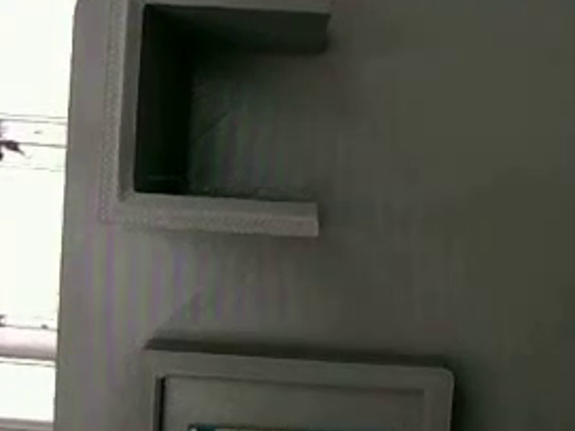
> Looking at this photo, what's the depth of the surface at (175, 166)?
0.154 m
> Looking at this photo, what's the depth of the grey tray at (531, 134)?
0.164 m
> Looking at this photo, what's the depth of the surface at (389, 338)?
0.165 m
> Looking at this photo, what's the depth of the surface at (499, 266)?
0.164 m
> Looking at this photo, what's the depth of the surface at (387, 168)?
0.164 m
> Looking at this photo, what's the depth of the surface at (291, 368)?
0.154 m
